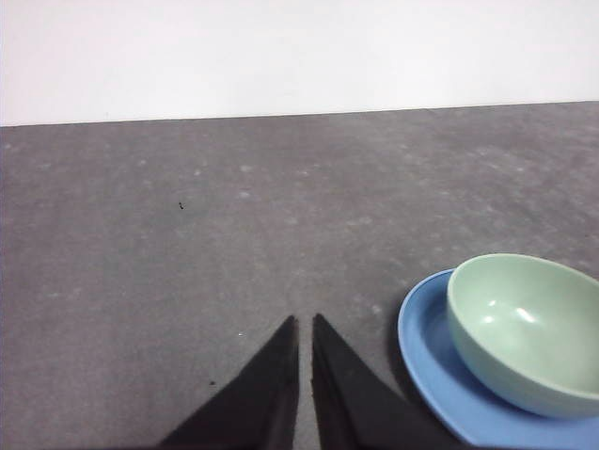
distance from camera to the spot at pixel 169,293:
14.8 inches.
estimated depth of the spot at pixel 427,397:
11.0 inches.
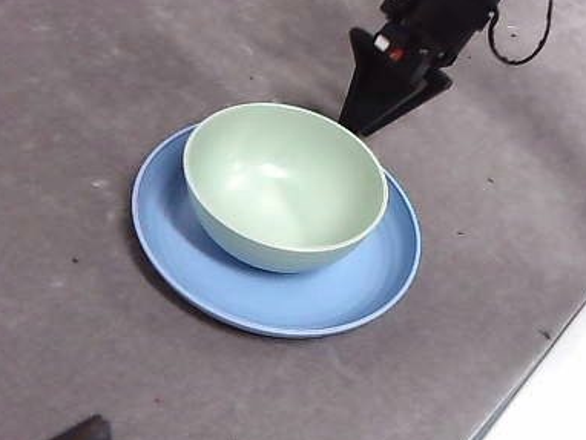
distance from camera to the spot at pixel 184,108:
22.9 inches.
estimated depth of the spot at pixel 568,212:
23.6 inches.
